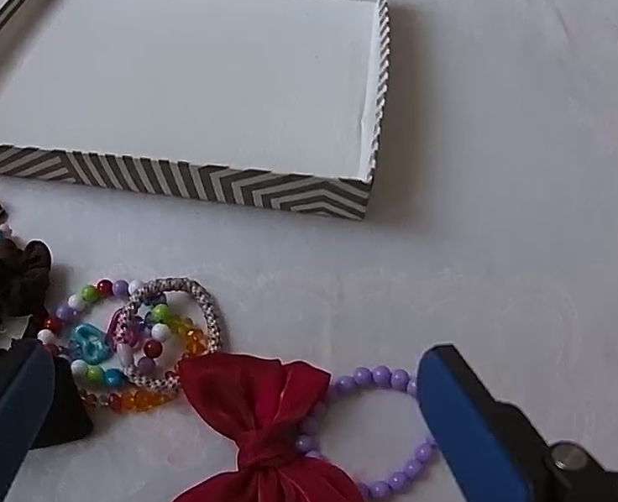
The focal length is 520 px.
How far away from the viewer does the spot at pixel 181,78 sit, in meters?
Its depth is about 0.349 meters.

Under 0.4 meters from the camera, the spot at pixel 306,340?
yep

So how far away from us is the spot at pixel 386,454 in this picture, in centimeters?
Estimated at 22.8 centimeters.

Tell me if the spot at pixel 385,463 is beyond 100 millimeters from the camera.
yep

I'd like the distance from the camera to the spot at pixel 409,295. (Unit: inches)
Looks like 10.6 inches.

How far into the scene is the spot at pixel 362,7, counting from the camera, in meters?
I'd estimate 0.391 meters.

